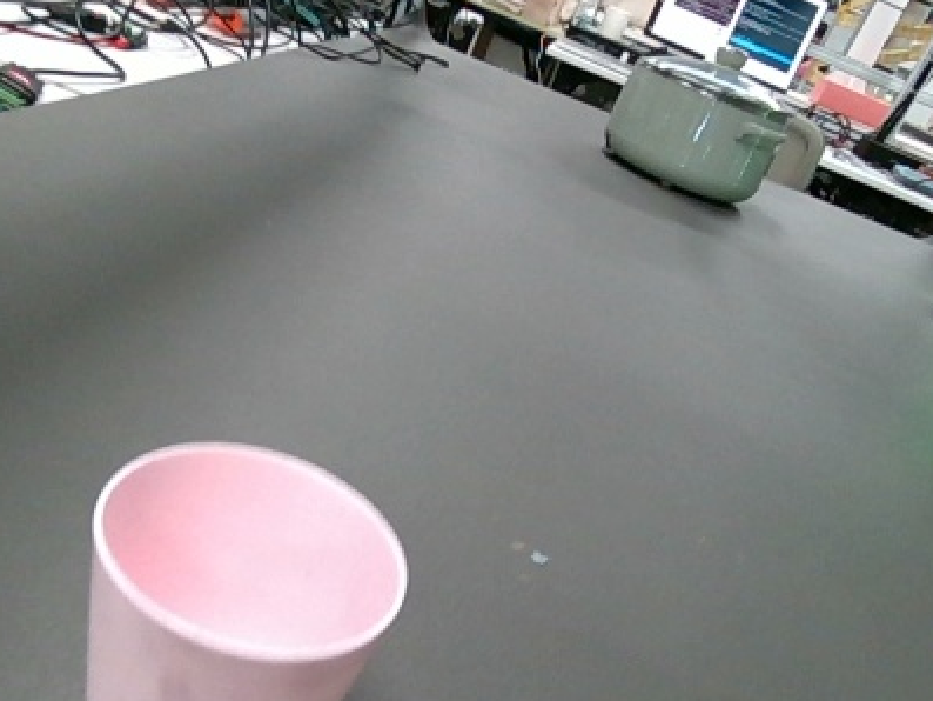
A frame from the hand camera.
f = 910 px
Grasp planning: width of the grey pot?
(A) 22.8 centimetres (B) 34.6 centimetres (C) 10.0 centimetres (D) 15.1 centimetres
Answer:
(A)
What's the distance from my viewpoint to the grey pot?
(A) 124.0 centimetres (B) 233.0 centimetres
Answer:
(A)
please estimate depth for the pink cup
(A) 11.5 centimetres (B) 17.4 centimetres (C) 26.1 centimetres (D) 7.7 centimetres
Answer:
(C)
